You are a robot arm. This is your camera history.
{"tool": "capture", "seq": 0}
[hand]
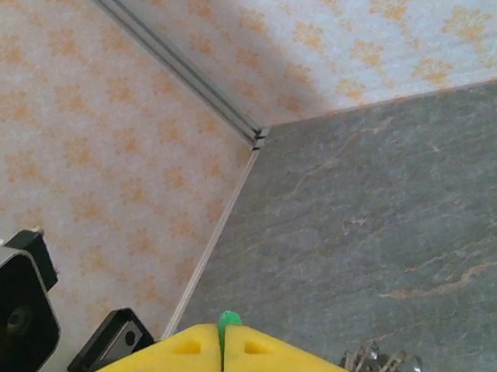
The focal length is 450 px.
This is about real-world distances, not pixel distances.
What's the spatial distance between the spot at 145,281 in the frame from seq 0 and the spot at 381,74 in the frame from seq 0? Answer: about 55.1 cm
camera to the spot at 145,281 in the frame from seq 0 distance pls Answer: about 83.5 cm
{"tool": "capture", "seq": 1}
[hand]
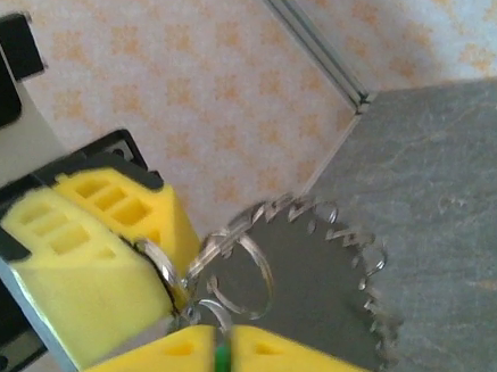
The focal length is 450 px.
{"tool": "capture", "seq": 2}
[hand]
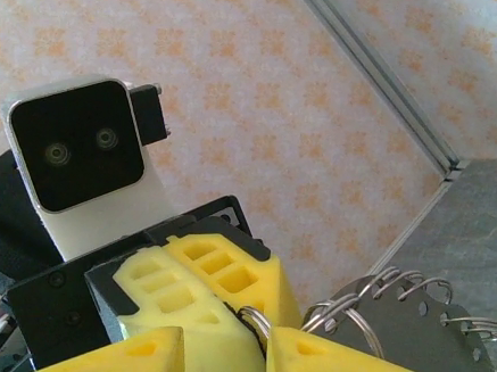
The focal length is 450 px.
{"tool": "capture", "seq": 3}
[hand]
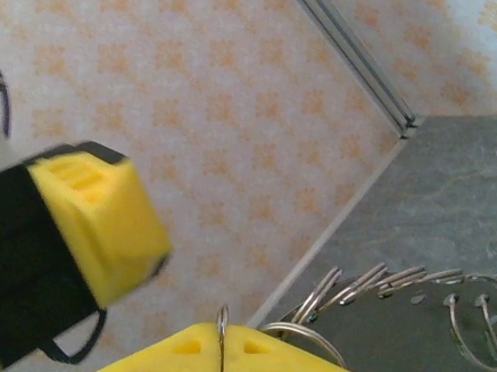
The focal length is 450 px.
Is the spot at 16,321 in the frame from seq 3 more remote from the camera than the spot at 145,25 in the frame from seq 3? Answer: no
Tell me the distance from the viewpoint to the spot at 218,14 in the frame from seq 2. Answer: about 76.0 cm
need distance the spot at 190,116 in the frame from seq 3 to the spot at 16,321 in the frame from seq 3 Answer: about 62.0 cm
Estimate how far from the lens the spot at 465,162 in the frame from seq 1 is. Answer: about 60.3 cm
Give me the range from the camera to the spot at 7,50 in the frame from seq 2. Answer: about 65.9 cm
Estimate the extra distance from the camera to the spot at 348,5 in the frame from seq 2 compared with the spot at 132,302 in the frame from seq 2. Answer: about 66.5 cm
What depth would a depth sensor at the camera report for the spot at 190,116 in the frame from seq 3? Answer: about 76.0 cm
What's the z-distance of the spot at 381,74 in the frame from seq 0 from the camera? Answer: about 68.8 cm
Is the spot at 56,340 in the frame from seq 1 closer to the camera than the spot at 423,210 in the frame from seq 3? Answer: yes
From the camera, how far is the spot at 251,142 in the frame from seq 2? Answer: about 79.6 cm
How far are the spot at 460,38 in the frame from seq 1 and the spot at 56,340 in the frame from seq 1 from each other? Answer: about 70.4 cm
